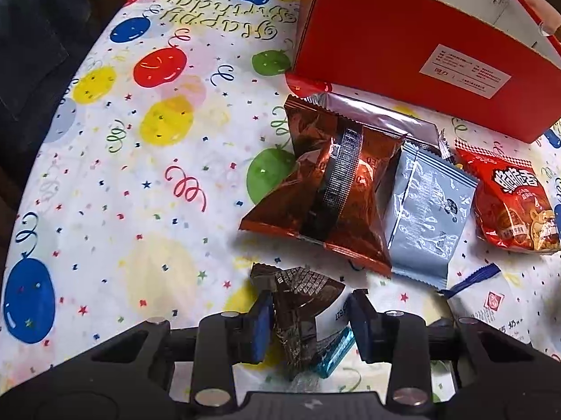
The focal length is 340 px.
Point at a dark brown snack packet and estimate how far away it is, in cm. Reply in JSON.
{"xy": [324, 203], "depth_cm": 17.4}
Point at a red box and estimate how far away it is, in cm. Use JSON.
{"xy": [399, 19], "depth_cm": 20.7}
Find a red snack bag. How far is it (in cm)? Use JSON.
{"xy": [514, 212], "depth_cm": 22.5}
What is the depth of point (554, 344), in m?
0.222
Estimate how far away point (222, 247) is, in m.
0.192
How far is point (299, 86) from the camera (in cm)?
26.1
